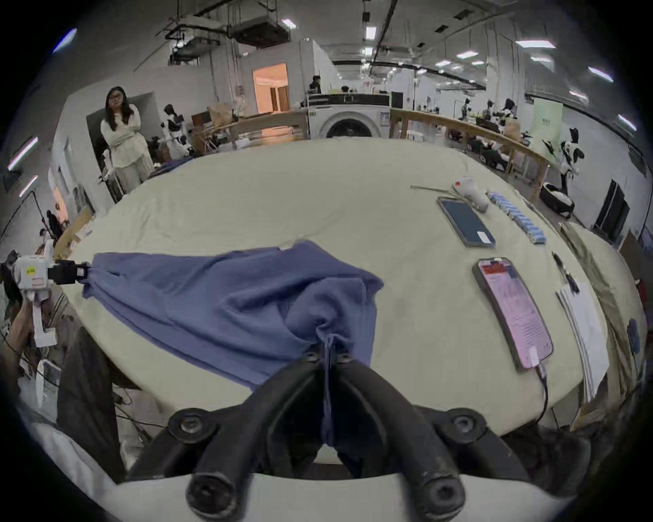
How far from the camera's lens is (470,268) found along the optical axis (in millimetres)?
219

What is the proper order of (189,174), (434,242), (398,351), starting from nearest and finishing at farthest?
(398,351) → (434,242) → (189,174)

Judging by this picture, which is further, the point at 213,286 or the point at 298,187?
the point at 298,187

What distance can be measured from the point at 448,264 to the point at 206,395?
31.3 centimetres

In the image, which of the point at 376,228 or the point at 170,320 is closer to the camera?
the point at 170,320

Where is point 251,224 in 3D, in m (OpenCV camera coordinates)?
(-0.130, -0.063, 0.314)

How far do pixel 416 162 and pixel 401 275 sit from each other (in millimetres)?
506

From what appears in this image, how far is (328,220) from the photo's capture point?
305 mm

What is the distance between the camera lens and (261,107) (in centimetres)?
490.4

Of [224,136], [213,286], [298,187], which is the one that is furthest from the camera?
[224,136]

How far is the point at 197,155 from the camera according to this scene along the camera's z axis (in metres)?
2.856

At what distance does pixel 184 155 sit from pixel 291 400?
4.391 meters

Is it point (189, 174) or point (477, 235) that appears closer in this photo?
point (477, 235)

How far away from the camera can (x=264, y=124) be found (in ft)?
4.255

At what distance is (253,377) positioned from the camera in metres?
0.137

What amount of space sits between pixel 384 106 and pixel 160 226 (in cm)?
143.3

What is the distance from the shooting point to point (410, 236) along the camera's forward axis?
0.881ft

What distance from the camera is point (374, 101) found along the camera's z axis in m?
1.002

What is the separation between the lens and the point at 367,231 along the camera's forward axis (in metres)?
0.281

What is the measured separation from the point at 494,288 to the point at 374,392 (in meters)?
0.223

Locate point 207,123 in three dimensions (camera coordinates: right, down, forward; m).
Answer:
(-3.232, -3.736, 3.717)

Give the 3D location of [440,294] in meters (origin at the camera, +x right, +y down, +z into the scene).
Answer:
(0.132, 0.039, 0.197)

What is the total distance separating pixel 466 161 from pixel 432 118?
67.8 centimetres
